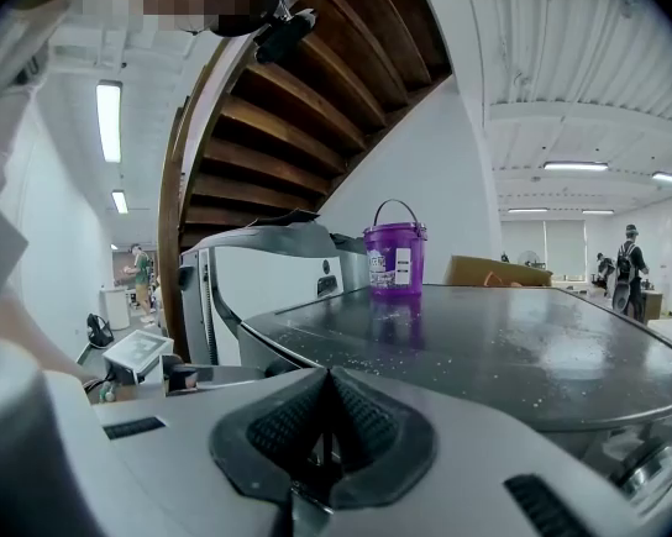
depth at the point at (303, 138) (feet): 4.0
lens-to-point at (209, 328) distance (feet): 1.9
depth to the point at (365, 164) (feet): 5.2
range to the point at (264, 203) (feet): 4.9
the point at (214, 269) or the point at (414, 183) farther away: point at (414, 183)
